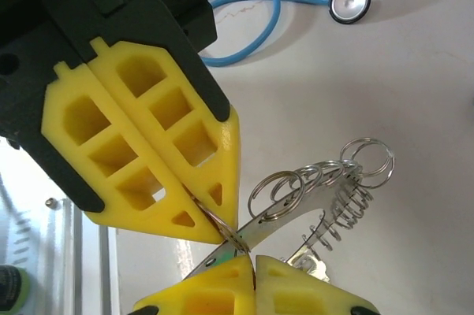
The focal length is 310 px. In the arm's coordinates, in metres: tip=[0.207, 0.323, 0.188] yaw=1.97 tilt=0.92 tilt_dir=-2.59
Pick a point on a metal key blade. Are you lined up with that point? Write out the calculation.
Metal key blade: pixel (313, 266)
Where the gripper would land if lowered vertically: (295, 293)
Gap right in the image ~ 0.015 m
Gap up in the image ~ 0.020 m
Image right, in the arm's axes = (cos(yaw), sin(yaw)) = (cos(1.97), sin(1.97)) = (-0.389, 0.921)
Image up, in the arm's axes = (-sin(yaw), cos(yaw)) = (-0.921, -0.389)
Move = gap right * image right + gap up * image up = 0.015 * (-0.389, 0.921) + 0.020 * (-0.921, -0.389) = (-0.024, 0.006) m
Target = tip + move = (0.207, 0.323) + (-0.024, 0.006) = (0.183, 0.329) m
Distance to move = sqrt((-0.024)**2 + 0.006**2) = 0.025 m
Lined up (within 0.02 m)? 0.025 >= 0.02, so no
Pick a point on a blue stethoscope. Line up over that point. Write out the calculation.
Blue stethoscope: pixel (347, 1)
Where the gripper would land if lowered vertically: (295, 293)
Gap right in the image ~ 0.073 m
Gap up in the image ~ 0.300 m
Image right, in the arm's axes = (cos(yaw), sin(yaw)) = (cos(1.97), sin(1.97)) = (-0.389, 0.921)
Image up, in the arm's axes = (-sin(yaw), cos(yaw)) = (-0.921, -0.389)
Move = gap right * image right + gap up * image up = 0.073 * (-0.389, 0.921) + 0.300 * (-0.921, -0.389) = (-0.305, -0.049) m
Target = tip + move = (0.207, 0.323) + (-0.305, -0.049) = (-0.098, 0.274) m
Distance to move = sqrt((-0.305)**2 + (-0.049)**2) = 0.309 m
Already lined up (within 0.02 m)? 0.309 >= 0.02, so no
